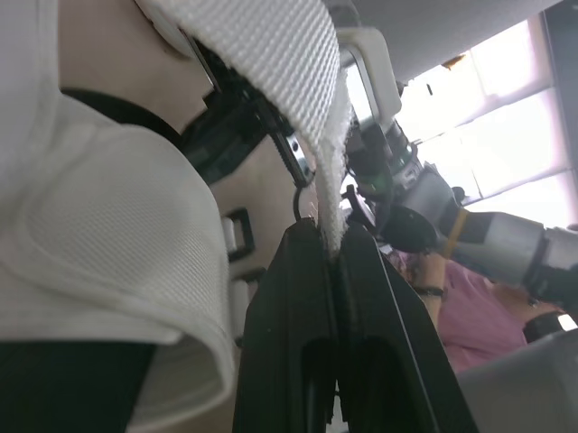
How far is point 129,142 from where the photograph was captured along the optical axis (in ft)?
0.412

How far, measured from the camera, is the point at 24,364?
0.276 feet

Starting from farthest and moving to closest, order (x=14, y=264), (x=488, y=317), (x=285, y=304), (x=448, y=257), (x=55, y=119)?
(x=488, y=317), (x=448, y=257), (x=55, y=119), (x=14, y=264), (x=285, y=304)

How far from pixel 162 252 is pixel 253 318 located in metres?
0.054

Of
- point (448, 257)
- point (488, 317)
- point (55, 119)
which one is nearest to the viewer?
point (55, 119)

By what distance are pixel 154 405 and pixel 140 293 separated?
0.052 meters

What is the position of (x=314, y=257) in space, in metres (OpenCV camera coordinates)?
(0.005, 0.008, 0.071)

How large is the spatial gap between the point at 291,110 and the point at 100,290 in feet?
0.207

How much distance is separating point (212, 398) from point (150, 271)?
0.159 feet

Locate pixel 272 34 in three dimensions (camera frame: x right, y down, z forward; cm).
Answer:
(-0.4, -3.6, 7.1)

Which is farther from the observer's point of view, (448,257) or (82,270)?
(448,257)

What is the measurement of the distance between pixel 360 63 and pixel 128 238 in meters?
0.138

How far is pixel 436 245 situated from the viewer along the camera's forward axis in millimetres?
360

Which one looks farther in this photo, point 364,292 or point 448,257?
point 448,257

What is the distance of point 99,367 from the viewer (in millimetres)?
99

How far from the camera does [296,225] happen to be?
0.290 ft

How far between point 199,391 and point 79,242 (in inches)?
2.44

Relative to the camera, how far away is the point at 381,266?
69mm

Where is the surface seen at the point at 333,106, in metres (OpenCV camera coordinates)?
(0.009, -0.024, 0.079)

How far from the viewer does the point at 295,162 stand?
0.750ft

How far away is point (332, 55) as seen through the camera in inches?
3.26

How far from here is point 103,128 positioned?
12.1cm

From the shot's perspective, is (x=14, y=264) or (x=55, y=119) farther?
(x=55, y=119)
